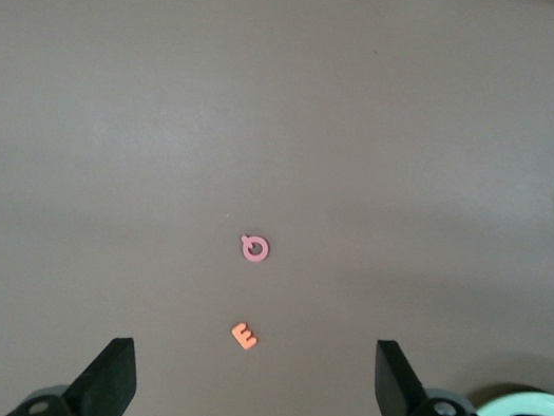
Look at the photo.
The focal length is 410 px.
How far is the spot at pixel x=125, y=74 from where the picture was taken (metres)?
0.525
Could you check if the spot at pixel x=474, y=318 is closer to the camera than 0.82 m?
yep
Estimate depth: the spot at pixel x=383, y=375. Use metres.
0.136
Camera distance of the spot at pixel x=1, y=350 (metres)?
0.569
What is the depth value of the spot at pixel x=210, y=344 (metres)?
0.546
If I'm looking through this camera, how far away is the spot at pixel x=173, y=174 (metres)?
0.531
